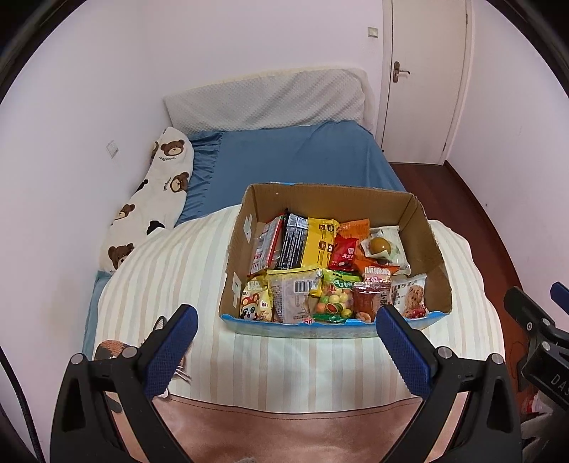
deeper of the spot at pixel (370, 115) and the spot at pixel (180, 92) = The spot at pixel (370, 115)
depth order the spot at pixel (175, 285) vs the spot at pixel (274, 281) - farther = The spot at pixel (175, 285)
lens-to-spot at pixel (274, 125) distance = 1435mm
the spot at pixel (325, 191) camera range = 389mm
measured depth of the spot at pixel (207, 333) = 340mm
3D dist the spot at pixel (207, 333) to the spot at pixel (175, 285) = 116mm
